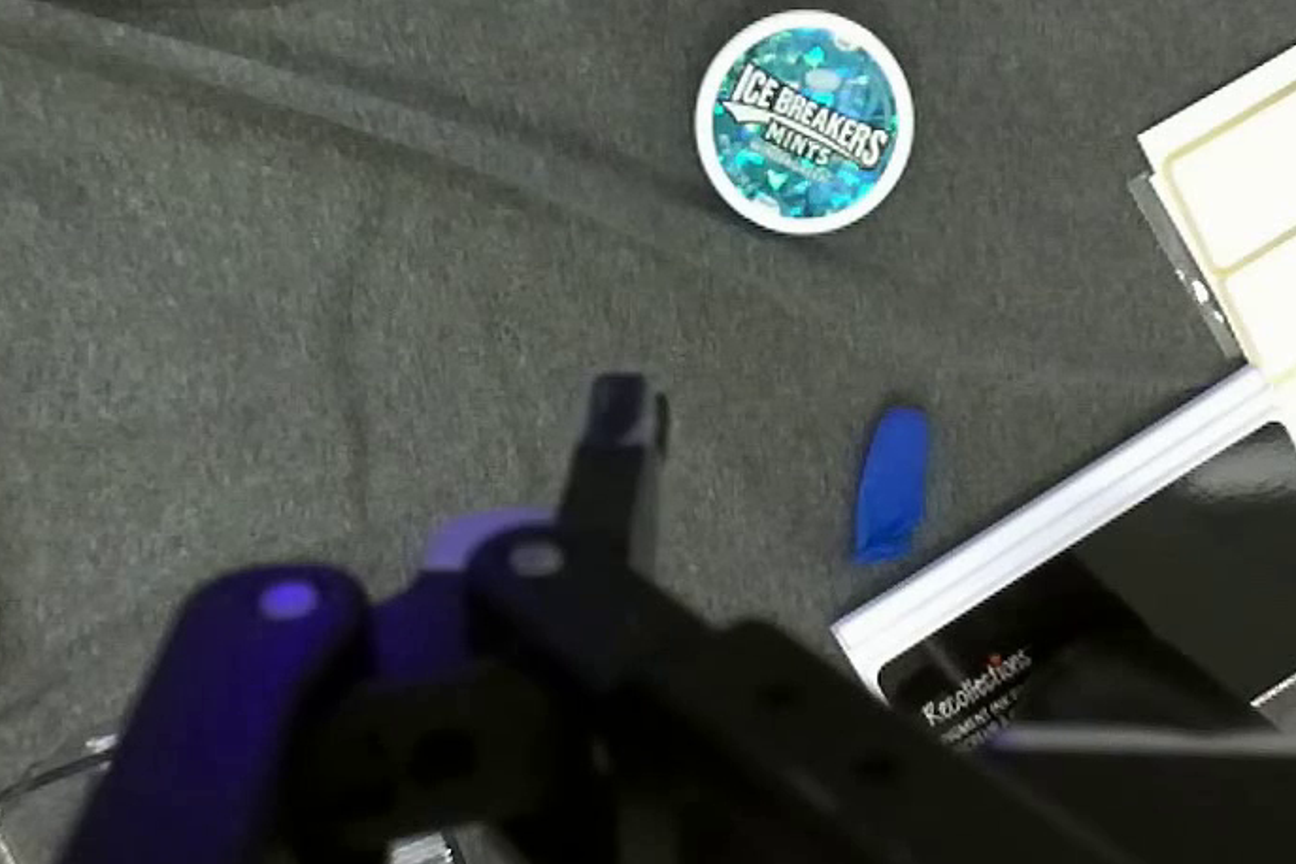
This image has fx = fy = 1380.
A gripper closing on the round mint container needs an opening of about 77 mm.
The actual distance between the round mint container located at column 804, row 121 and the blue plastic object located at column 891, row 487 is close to 139 mm.
